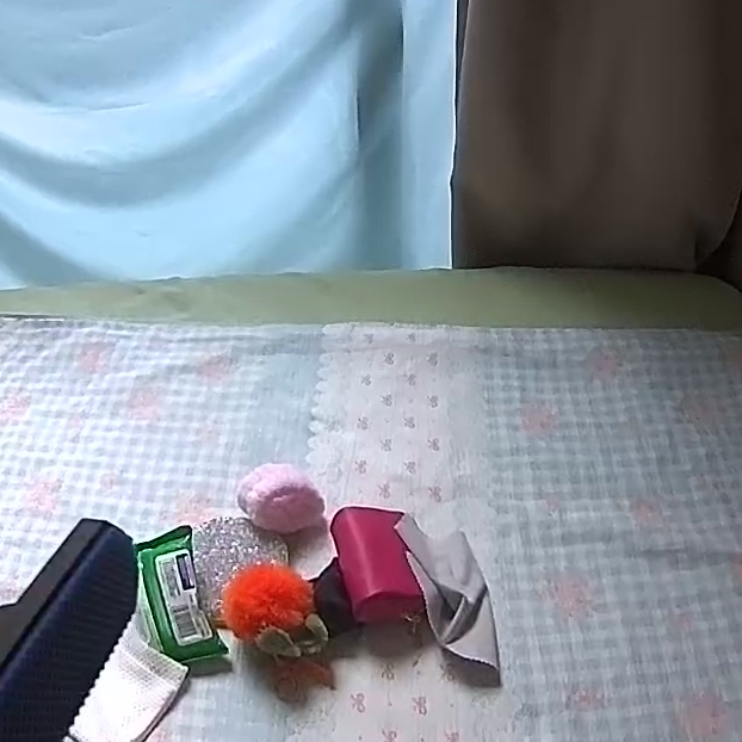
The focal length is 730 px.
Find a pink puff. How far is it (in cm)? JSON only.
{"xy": [279, 498], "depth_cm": 61.2}
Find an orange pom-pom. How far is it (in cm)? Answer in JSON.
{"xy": [266, 601], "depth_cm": 51.9}
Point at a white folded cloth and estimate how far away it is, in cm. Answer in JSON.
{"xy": [124, 705], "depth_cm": 49.0}
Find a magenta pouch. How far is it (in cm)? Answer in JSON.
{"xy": [376, 566], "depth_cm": 56.1}
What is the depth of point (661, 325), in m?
0.868
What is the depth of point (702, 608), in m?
0.562
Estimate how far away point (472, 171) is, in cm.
92.9
